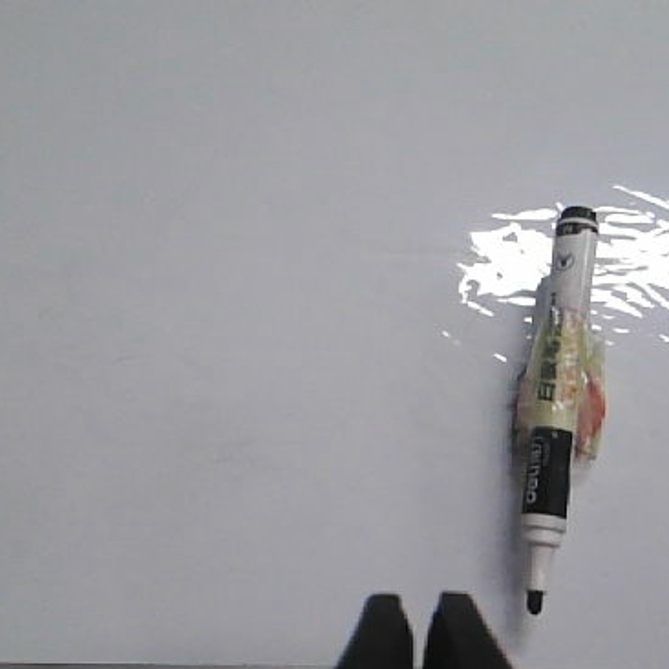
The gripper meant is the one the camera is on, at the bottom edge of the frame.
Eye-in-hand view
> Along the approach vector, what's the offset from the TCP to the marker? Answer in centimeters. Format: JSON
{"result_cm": 16.8}
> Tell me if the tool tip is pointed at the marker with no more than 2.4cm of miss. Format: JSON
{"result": false}
